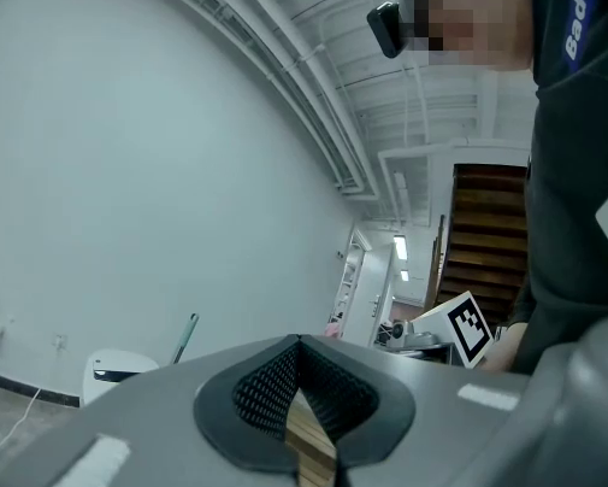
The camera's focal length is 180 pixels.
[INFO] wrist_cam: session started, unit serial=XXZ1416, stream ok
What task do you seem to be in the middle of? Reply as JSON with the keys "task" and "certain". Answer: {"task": "unclear; the gripper is over a grey surface, with something wooden-looking visible between its jaws", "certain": false}
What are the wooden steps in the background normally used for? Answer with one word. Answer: Climbing
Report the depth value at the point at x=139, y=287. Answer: 0.70m from the camera.
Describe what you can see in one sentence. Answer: My dark gripper jaws are over a grey surface in a white-walled room with exposed ceiling pipes, a wooden staircase, a white box with a black-and-white marker, and a person in dark clothes standing on the right.
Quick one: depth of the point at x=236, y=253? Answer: It's roughly 1.18m from the lens.
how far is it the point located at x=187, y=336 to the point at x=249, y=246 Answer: I'd say 0.92m.
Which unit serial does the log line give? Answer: The unit serial is XXZ1416.
